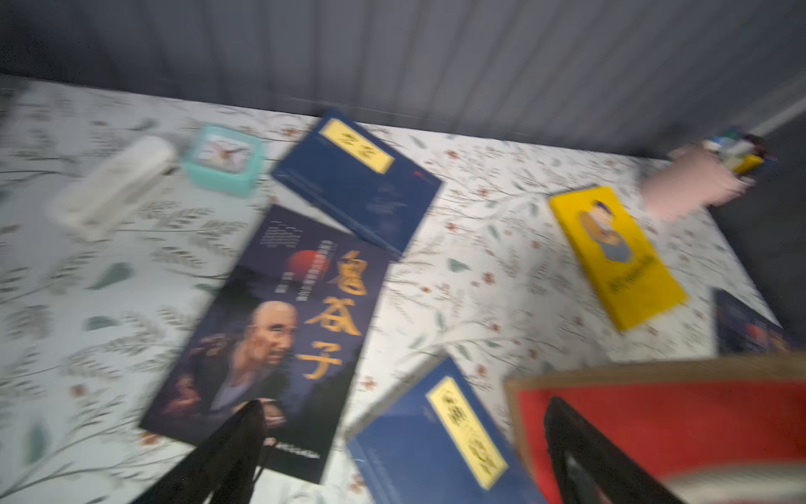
- fingertip-to-navy book located at (367, 186) distance: 30 cm
- fingertips → the portrait book located at (275, 342): 20 cm
